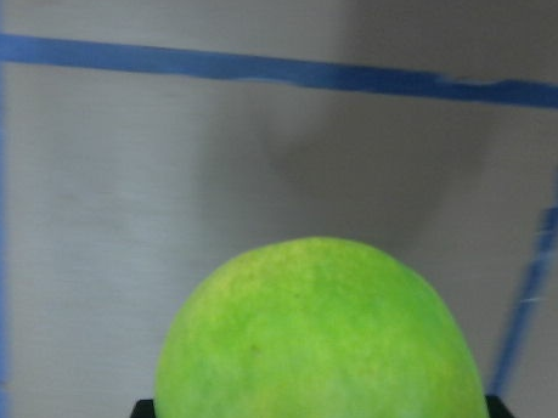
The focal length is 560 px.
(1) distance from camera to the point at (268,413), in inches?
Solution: 5.0 in
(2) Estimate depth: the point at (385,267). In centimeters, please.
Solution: 15.7 cm
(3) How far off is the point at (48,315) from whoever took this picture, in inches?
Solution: 9.9 in
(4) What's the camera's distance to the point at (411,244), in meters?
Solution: 0.246 m
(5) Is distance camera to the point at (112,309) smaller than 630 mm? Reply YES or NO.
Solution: YES
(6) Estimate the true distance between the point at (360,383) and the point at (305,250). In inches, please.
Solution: 1.6 in
